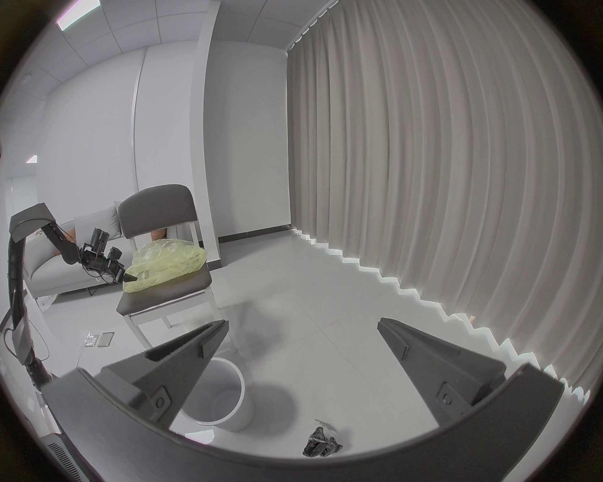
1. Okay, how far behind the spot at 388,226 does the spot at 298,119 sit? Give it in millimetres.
About 675 mm.
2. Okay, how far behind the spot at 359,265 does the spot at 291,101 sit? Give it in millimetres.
About 347 mm.
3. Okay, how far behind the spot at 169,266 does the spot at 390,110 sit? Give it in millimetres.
About 376 mm.
